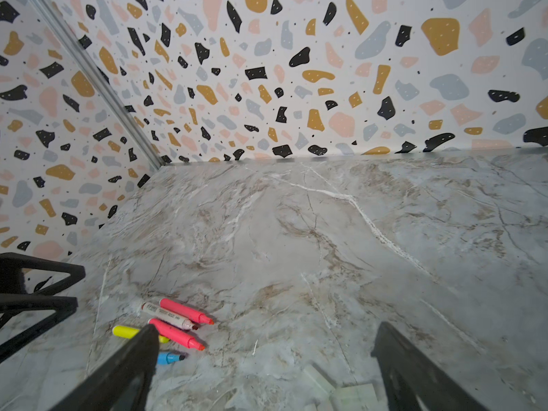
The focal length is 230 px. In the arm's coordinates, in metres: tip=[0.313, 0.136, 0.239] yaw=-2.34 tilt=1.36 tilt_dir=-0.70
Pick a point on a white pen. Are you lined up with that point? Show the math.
White pen: pixel (173, 319)
Where the gripper would land, going straight down: below the picture
Error right in the picture ~ -0.228 m
Error up in the picture ~ 0.137 m
Picture right, in the arm's axes = (cos(yaw), sin(yaw)) = (cos(-2.34), sin(-2.34)) = (-0.696, -0.718)
Picture up, in the arm's axes = (-sin(yaw), cos(yaw)) = (0.718, -0.696)
Move = error right * picture right + error up * picture up = -0.228 * (-0.696, -0.718) + 0.137 * (0.718, -0.696) = (0.257, 0.068) m
Target = tip + move = (0.313, 0.136) + (0.257, 0.068) = (0.570, 0.204) m
Distance to move = sqrt(0.257**2 + 0.068**2) = 0.266 m
Lined up (within 0.02 m)? 0.266 >= 0.02, so no
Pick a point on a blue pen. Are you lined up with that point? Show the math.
Blue pen: pixel (166, 357)
Where the gripper would land, going straight down: below the picture
Error right in the picture ~ -0.227 m
Error up in the picture ~ 0.088 m
Picture right, in the arm's axes = (cos(yaw), sin(yaw)) = (cos(-2.34), sin(-2.34)) = (-0.696, -0.718)
Picture up, in the arm's axes = (-sin(yaw), cos(yaw)) = (0.718, -0.696)
Move = error right * picture right + error up * picture up = -0.227 * (-0.696, -0.718) + 0.088 * (0.718, -0.696) = (0.221, 0.102) m
Target = tip + move = (0.313, 0.136) + (0.221, 0.102) = (0.534, 0.238) m
Distance to move = sqrt(0.221**2 + 0.102**2) = 0.243 m
Lined up (within 0.02 m)? 0.243 >= 0.02, so no
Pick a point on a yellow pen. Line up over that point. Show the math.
Yellow pen: pixel (123, 331)
Where the gripper would land, going straight down: below the picture
Error right in the picture ~ -0.328 m
Error up in the picture ~ 0.135 m
Picture right, in the arm's axes = (cos(yaw), sin(yaw)) = (cos(-2.34), sin(-2.34)) = (-0.696, -0.718)
Picture up, in the arm's axes = (-sin(yaw), cos(yaw)) = (0.718, -0.696)
Move = error right * picture right + error up * picture up = -0.328 * (-0.696, -0.718) + 0.135 * (0.718, -0.696) = (0.325, 0.142) m
Target = tip + move = (0.313, 0.136) + (0.325, 0.142) = (0.638, 0.278) m
Distance to move = sqrt(0.325**2 + 0.142**2) = 0.355 m
Lined up before moving (within 0.02 m)? 0.355 >= 0.02, so no
